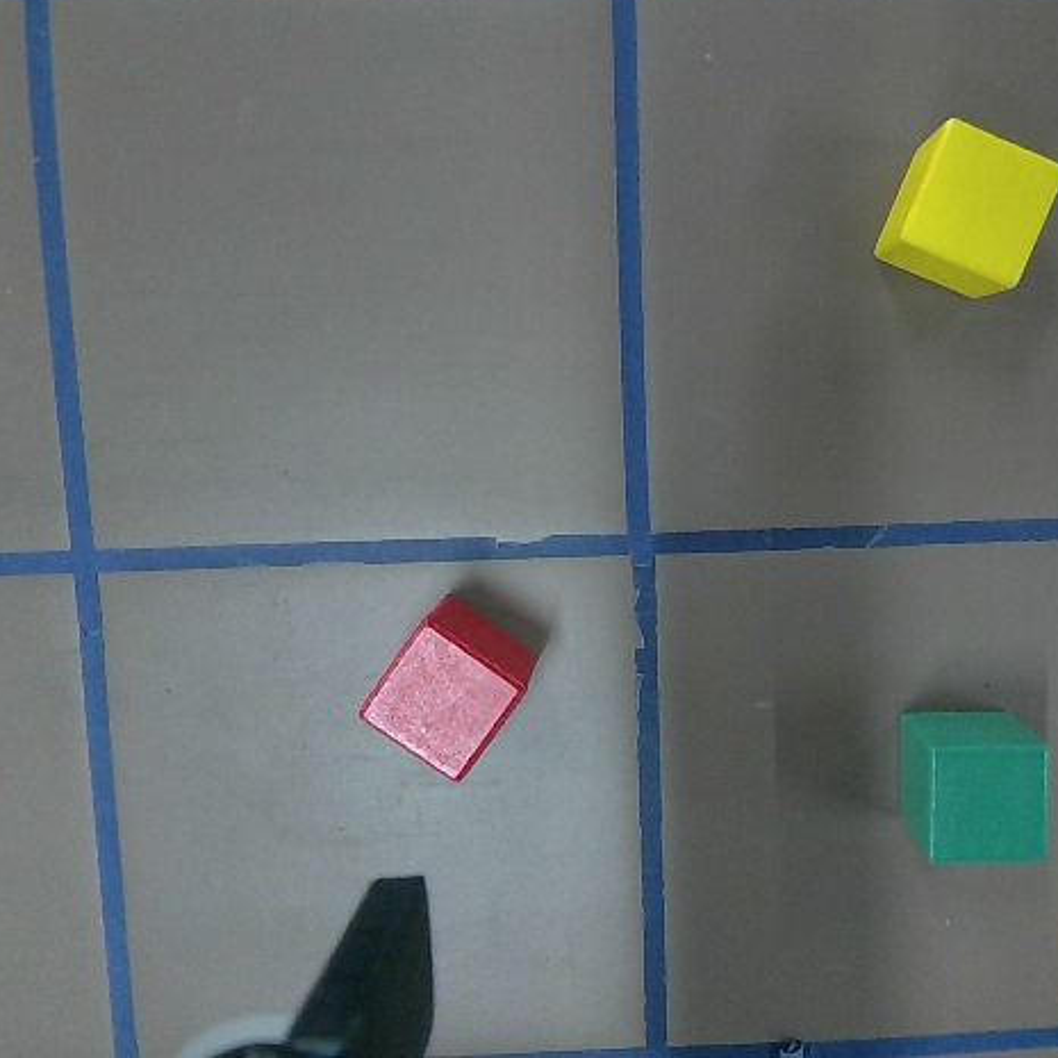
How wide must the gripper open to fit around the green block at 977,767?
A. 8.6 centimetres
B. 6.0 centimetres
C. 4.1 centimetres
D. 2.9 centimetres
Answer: B
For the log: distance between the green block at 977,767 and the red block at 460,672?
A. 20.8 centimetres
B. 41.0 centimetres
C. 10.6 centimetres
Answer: A
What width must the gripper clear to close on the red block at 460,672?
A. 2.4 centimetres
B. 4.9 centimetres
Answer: B
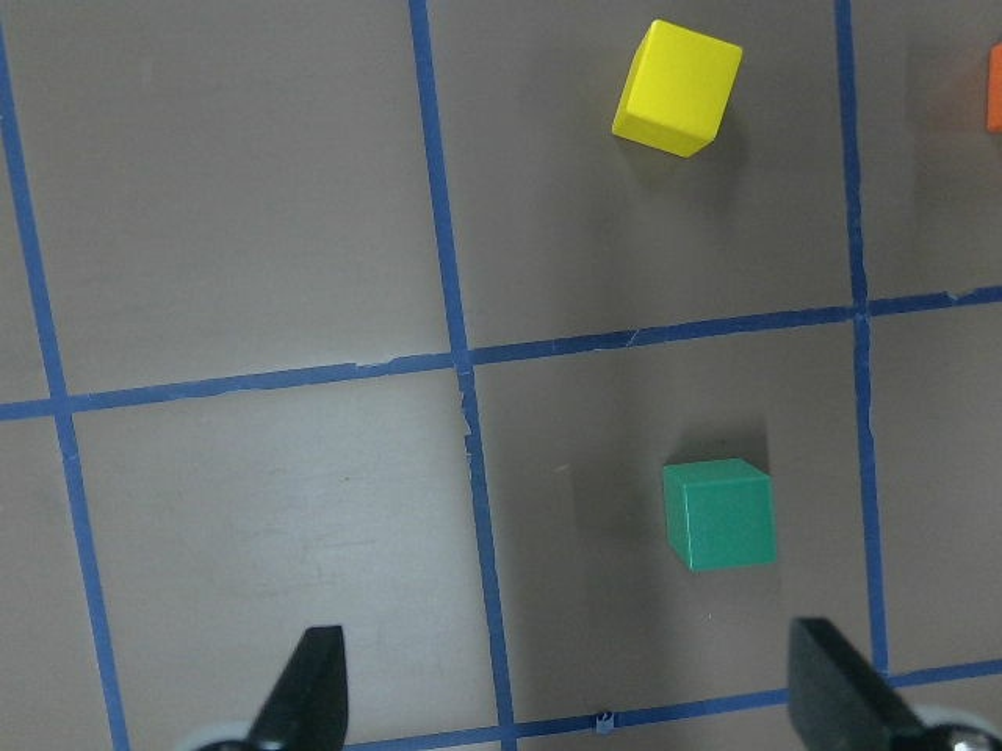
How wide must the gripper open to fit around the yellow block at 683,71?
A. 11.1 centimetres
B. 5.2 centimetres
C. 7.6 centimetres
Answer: B
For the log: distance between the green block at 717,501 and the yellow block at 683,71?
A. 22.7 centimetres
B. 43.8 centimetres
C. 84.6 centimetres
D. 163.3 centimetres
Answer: A
